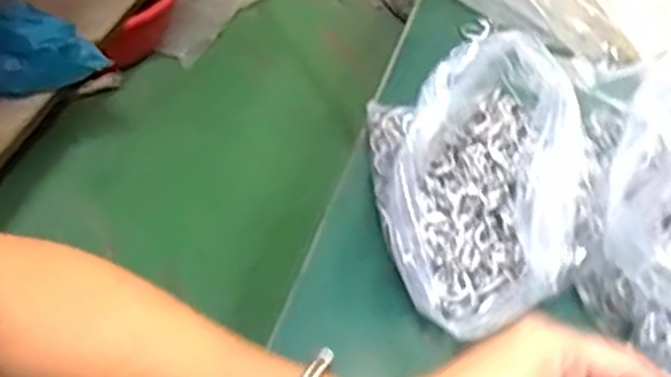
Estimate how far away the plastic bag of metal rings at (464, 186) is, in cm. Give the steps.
Edge pixels: (478, 37), (476, 340)
Physical size ≈ 18.1 cm
Apparent size = √((478 − 476)² + (340 − 37)²) = 303 px
Focal length ≈ 810 px
Depth = focal length × physical size / apparent size = 810 × 18.1 / 303 = 48.4 cm
